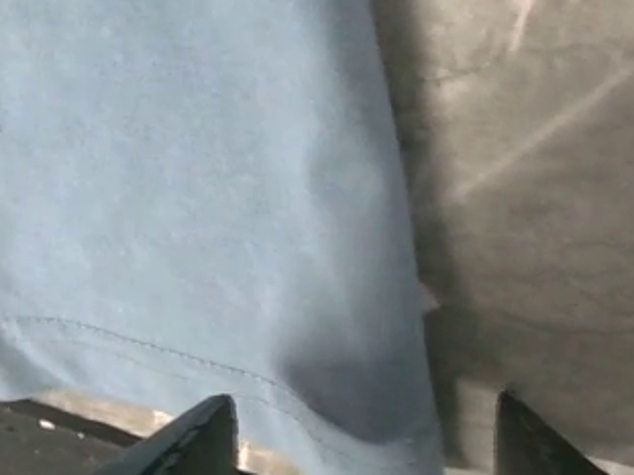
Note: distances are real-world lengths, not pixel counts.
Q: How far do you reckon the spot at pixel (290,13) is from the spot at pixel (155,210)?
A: roughly 2.2 inches
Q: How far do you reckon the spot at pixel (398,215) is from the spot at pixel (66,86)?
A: roughly 2.5 inches
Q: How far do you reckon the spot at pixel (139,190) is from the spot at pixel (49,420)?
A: roughly 4.7 inches
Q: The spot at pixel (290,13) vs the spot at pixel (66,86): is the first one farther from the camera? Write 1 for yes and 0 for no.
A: 0
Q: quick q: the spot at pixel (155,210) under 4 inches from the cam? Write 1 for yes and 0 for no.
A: 0
